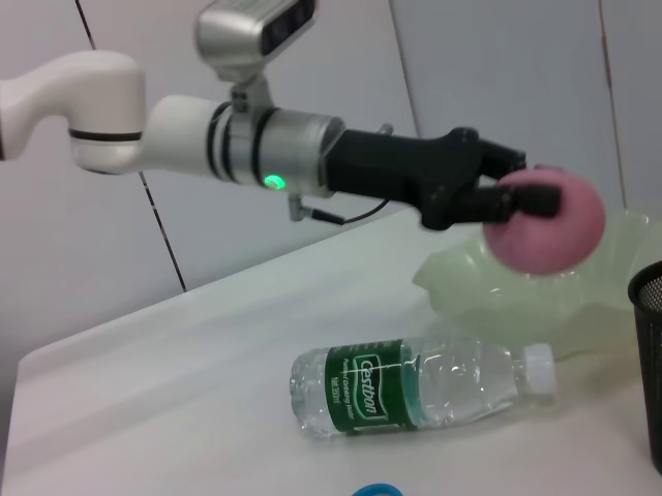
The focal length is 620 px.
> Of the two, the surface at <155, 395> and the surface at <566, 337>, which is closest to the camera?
The surface at <566, 337> is closer.
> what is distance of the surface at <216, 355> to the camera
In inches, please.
24.9 inches or so.
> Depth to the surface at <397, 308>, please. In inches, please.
Approximately 24.9 inches.
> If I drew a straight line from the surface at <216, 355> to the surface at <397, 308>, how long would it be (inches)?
About 7.4 inches.
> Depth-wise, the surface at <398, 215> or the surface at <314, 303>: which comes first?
The surface at <314, 303> is closer.
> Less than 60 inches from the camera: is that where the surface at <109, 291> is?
yes
